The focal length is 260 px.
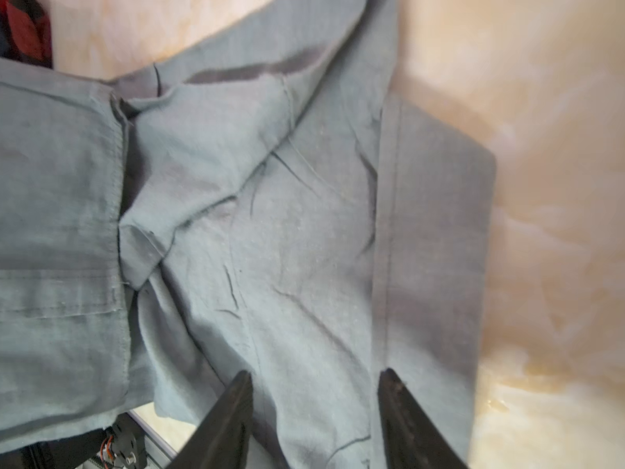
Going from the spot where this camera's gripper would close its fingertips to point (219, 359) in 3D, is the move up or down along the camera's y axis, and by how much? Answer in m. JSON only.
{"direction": "down", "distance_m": 0.035}

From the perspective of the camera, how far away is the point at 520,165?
93mm

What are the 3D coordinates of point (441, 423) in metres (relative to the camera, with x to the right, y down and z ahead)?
(0.056, 0.077, 0.113)

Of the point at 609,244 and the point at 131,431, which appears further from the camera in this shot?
the point at 131,431

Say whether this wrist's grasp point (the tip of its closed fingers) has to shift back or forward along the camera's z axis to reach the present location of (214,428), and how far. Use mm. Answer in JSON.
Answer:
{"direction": "back", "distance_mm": 27}

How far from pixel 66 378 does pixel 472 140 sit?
284mm

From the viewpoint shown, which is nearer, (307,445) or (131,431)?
(307,445)

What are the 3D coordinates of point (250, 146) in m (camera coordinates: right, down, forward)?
(-0.030, -0.040, 0.128)

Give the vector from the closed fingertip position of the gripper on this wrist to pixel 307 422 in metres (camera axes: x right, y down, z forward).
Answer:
(-0.002, 0.051, 0.057)

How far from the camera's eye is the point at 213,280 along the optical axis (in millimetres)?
174

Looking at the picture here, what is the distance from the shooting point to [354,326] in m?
0.127

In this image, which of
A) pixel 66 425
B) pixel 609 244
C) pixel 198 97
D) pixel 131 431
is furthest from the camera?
pixel 131 431

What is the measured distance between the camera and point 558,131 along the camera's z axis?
86mm

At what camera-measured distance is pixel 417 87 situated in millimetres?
105

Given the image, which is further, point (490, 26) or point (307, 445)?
point (307, 445)

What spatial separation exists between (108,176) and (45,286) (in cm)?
7.8

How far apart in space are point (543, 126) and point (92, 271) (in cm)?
26.2

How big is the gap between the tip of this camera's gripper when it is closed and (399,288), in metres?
0.050

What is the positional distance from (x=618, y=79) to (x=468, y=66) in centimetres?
4.1

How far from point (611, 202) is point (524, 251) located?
26mm

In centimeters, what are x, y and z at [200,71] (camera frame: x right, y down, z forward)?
(-6.8, -9.3, 16.0)

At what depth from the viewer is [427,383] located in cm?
11.1

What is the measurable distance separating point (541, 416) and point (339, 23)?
164mm

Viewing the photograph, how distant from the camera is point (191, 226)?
0.573 ft

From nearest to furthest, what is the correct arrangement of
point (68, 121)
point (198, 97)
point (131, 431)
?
point (198, 97)
point (68, 121)
point (131, 431)

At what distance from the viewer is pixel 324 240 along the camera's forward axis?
12.7cm

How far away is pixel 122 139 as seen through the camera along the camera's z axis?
0.179 meters
